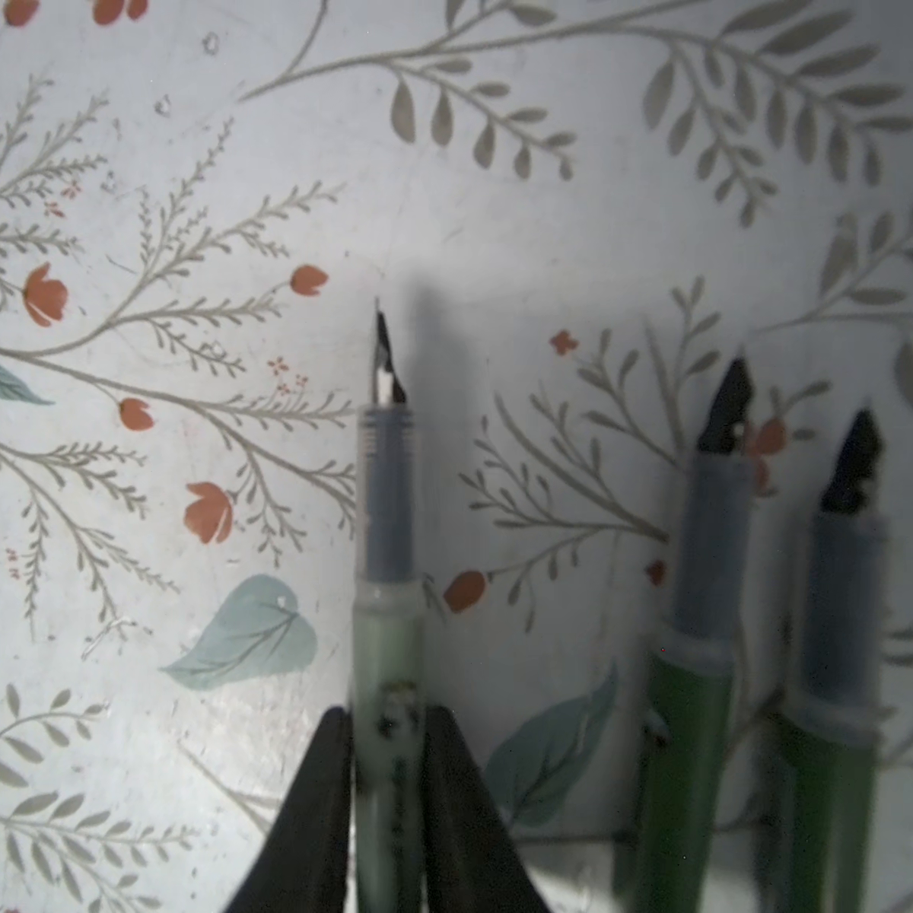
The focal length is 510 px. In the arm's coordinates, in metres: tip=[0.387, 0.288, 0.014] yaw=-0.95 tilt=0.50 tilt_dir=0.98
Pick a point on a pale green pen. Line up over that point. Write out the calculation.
Pale green pen: at (388, 692)
Going straight down, the gripper lands at: (396, 740)
Offset right in the picture ≈ 0.002 m
Offset up in the picture ≈ 0.016 m
Picture right, in the arm's axes = (cos(yaw), sin(yaw)) = (cos(-0.95), sin(-0.95)) = (0.582, -0.813)
Picture up, in the arm's axes = (-sin(yaw), cos(yaw)) = (0.813, 0.582)
Move = offset right · picture right + offset up · picture up = 0.002 · (0.582, -0.813) + 0.016 · (0.813, 0.582) = (0.014, 0.008) m
Target = tip + move = (0.387, 0.288) + (0.014, 0.008) = (0.401, 0.296) m
Distance to move = √(0.014² + 0.008²) = 0.016 m
Already lined up (within 0.02 m)? 0.016 < 0.02, so yes
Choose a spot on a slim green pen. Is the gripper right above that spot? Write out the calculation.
Slim green pen: at (687, 711)
Going straight down, the gripper lands at: (396, 740)
Offset right in the picture ≈ 0.047 m
Offset up in the picture ≈ 0.013 m
Picture right, in the arm's axes = (cos(yaw), sin(yaw)) = (cos(-0.95), sin(-0.95)) = (0.582, -0.813)
Picture up, in the arm's axes = (-sin(yaw), cos(yaw)) = (0.813, 0.582)
Move = offset right · picture right + offset up · picture up = 0.047 · (0.582, -0.813) + 0.013 · (0.813, 0.582) = (0.038, -0.031) m
Target = tip + move = (0.387, 0.288) + (0.038, -0.031) = (0.425, 0.257) m
Distance to move = √(0.038² + (-0.031)²) = 0.049 m
Lined up (within 0.02 m)? 0.049 ≥ 0.02, so no
